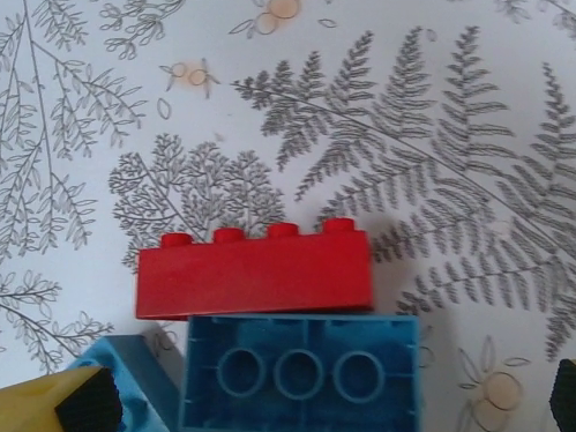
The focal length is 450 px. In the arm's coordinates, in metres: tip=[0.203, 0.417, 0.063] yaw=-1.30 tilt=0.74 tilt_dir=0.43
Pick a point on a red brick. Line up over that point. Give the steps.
Red brick: at (252, 274)
Going straight down, the gripper lands at: (349, 377)
Error right in the picture ≈ -0.025 m
Error up in the picture ≈ 0.027 m
Picture right, in the arm's axes = (cos(yaw), sin(yaw)) = (cos(-1.30), sin(-1.30)) = (0.267, -0.964)
Picture up, in the arm's axes = (-sin(yaw), cos(yaw)) = (0.964, 0.267)
Move = error right × picture right + error up × picture up = -0.025 × (0.267, -0.964) + 0.027 × (0.964, 0.267) = (0.019, 0.031) m
New position = tip + move = (0.203, 0.417) + (0.019, 0.031) = (0.222, 0.448) m
Distance to move = √(0.019² + 0.031²) = 0.036 m
Lined up before moving (within 0.02 m)? 0.036 ≥ 0.02, so no
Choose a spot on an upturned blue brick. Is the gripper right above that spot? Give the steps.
Upturned blue brick: at (301, 378)
Going straight down, the gripper lands at: (349, 377)
Error right in the picture ≈ -0.013 m
Error up in the picture ≈ -0.001 m
Picture right, in the arm's axes = (cos(yaw), sin(yaw)) = (cos(-1.30), sin(-1.30)) = (0.267, -0.964)
Picture up, in the arm's axes = (-sin(yaw), cos(yaw)) = (0.964, 0.267)
Move = error right × picture right + error up × picture up = -0.013 × (0.267, -0.964) + (-0.001) × (0.964, 0.267) = (-0.004, 0.012) m
New position = tip + move = (0.203, 0.417) + (-0.004, 0.012) = (0.199, 0.429) m
Distance to move = √((-0.004)² + 0.012²) = 0.013 m
Lined up (within 0.02 m)? 0.013 < 0.02, so yes
